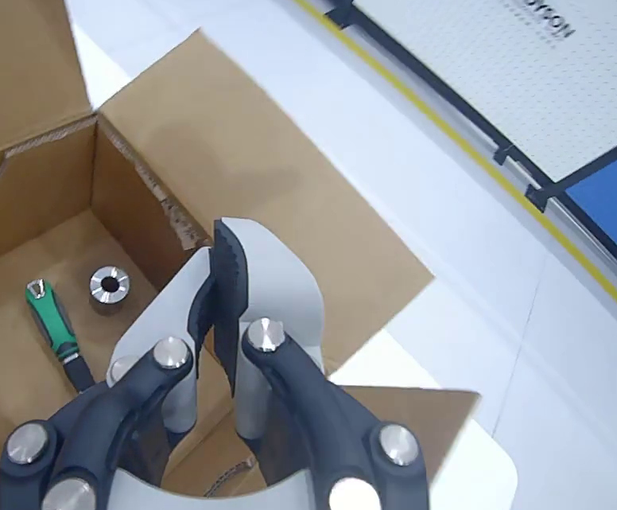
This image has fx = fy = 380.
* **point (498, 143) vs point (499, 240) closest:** point (499, 240)
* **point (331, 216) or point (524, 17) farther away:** point (524, 17)
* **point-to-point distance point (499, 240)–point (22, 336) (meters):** 2.0
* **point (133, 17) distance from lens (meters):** 1.4
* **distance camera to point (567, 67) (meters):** 1.9
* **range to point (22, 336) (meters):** 0.3
